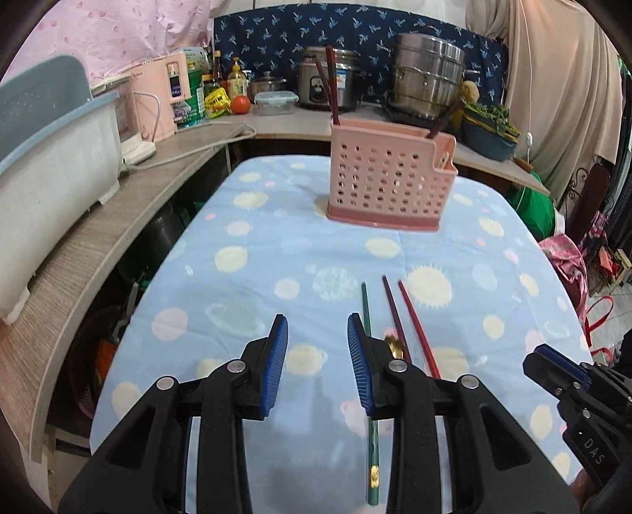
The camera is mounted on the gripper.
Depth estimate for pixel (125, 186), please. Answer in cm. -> 32.7 cm
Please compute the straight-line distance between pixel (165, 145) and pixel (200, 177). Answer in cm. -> 14.6 cm
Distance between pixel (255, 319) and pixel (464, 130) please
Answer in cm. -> 89.6 cm
